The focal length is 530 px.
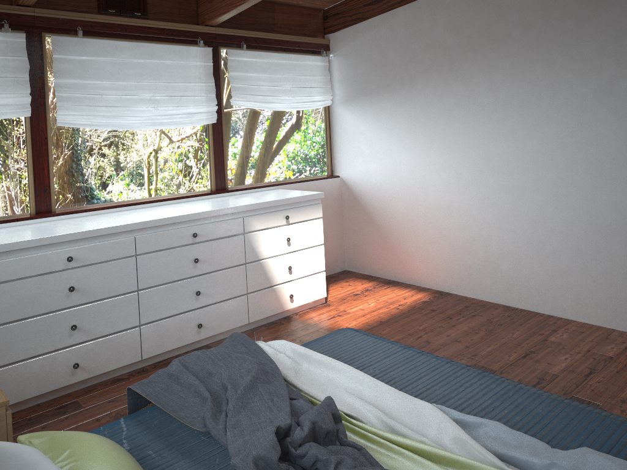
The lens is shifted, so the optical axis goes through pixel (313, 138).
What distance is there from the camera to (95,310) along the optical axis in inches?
118

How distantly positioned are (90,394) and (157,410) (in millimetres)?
1048

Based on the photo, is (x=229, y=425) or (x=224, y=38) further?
(x=224, y=38)

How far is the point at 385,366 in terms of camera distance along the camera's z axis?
2.40m

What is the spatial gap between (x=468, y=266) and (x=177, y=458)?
9.61ft

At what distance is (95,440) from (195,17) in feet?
11.1

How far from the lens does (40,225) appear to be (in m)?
3.25

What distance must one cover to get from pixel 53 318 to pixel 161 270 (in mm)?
644

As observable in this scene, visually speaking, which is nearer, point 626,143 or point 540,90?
point 626,143

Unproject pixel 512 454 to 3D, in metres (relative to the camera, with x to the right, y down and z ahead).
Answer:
(0.61, 0.97, 1.63)

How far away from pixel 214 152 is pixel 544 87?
2.54 m

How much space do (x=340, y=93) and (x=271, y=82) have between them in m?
0.77

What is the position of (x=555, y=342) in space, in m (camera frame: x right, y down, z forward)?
(1.48, 1.25, 3.28)

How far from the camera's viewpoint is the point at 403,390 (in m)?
2.17

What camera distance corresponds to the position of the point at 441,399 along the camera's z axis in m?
2.08

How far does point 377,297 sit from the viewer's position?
4322 mm

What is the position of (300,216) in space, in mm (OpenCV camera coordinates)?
(-95, 594, 4054)

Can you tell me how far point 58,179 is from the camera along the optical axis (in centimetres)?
357

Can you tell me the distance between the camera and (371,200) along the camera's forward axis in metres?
4.92

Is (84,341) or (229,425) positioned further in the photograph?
(84,341)

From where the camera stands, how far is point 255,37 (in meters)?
4.62

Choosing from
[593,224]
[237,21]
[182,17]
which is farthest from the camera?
[237,21]

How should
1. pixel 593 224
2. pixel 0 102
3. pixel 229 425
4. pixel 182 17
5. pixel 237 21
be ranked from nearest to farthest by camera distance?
pixel 229 425, pixel 0 102, pixel 593 224, pixel 182 17, pixel 237 21
